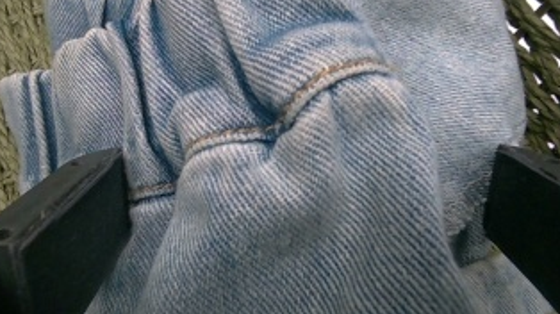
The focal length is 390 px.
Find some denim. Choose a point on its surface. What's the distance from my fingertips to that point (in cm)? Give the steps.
Where the fingertips would meet: pixel (299, 165), depth ≈ 11.4 cm
Denim: pixel (286, 57), depth ≈ 6.7 cm
Ahead = object depth − fingertip depth = 6.7 − 11.4 = -4.7 cm
Right of the fingertips ≈ -0.6 cm
Down from the fingertips ≈ -2.2 cm
Distance = √(ahead² + right² + down²) = √((-4.7)² + (-0.6)² + (-2.2)²) = 5.2 cm
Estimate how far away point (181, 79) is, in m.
0.083
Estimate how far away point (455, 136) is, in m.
0.085
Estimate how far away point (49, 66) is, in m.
0.187
